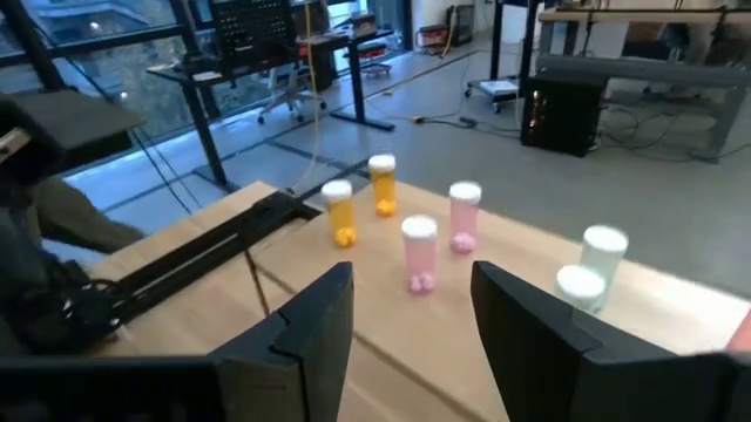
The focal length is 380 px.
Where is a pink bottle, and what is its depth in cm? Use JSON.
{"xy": [465, 192], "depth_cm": 31.4}
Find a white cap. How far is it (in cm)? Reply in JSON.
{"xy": [418, 224], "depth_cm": 28.4}
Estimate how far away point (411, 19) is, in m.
4.898
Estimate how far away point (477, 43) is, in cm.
516.1
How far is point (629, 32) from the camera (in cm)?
288.3
